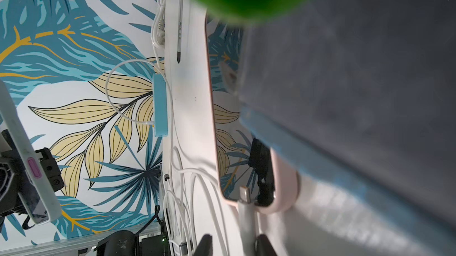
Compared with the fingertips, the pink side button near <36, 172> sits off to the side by 8 in to the left.
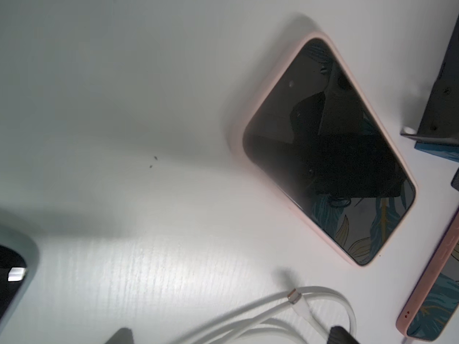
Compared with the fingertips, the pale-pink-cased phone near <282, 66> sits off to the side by 1 in to the right.
